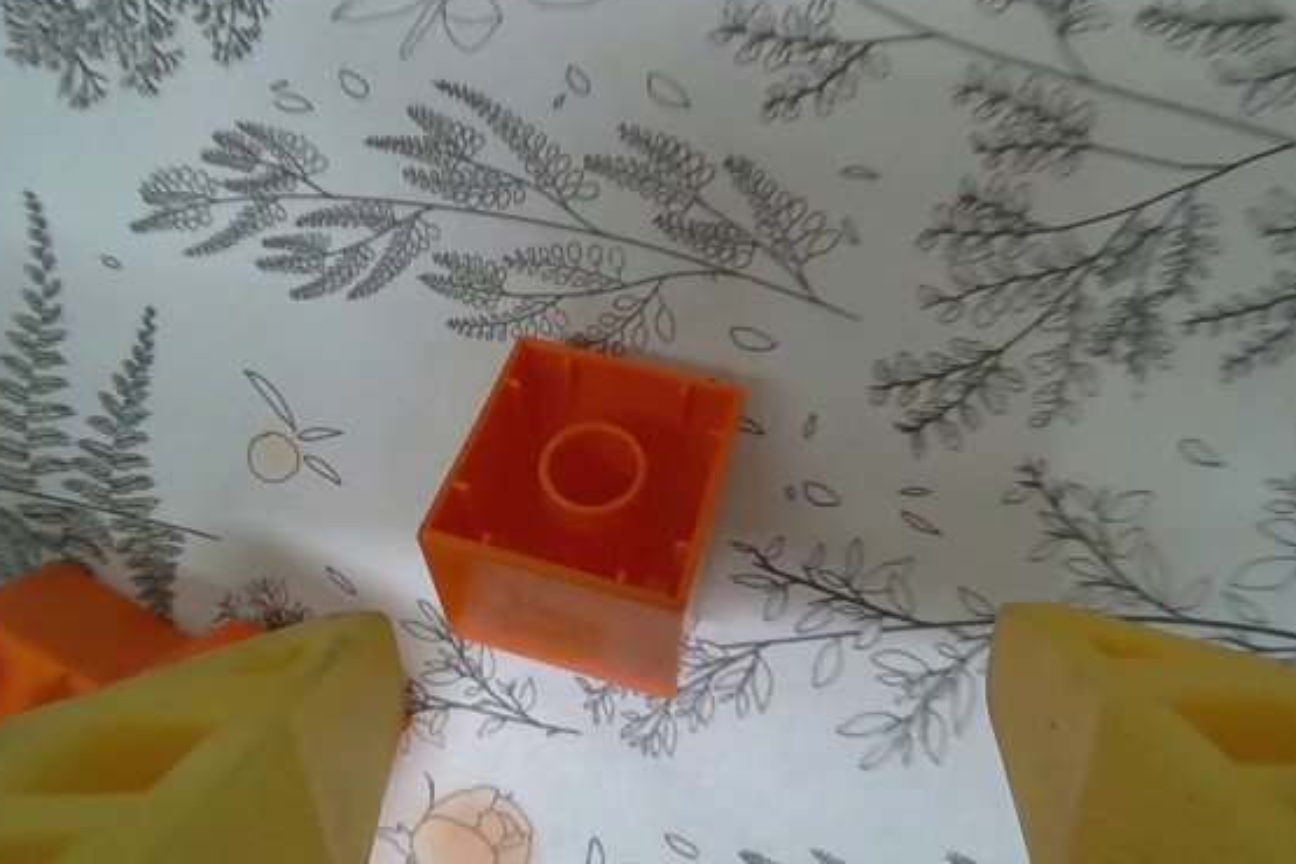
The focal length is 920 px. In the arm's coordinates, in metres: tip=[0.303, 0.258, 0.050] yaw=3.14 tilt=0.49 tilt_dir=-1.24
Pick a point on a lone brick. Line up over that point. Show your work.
Lone brick: at (584, 514)
Where the gripper would land: (736, 559)
Offset right in the image ≈ -0.016 m
Offset up in the image ≈ 0.011 m
Image right, in the arm's axes = (cos(yaw), sin(yaw)) = (cos(3.14), sin(3.14)) = (-1.000, 0.002)
Image up, in the arm's axes = (-sin(yaw), cos(yaw)) = (-0.002, -1.000)
Move = offset right * image right + offset up * image up = -0.016 * (-1.000, 0.002) + 0.011 * (-0.002, -1.000) = (0.016, -0.011) m
Goal = tip + move = (0.303, 0.258) + (0.016, -0.011) = (0.319, 0.247) m
Length of the move = sqrt(0.016^2 + (-0.011)^2) = 0.019 m
Lined up to begin with (within 0.02 m)? 0.019 < 0.02, so yes
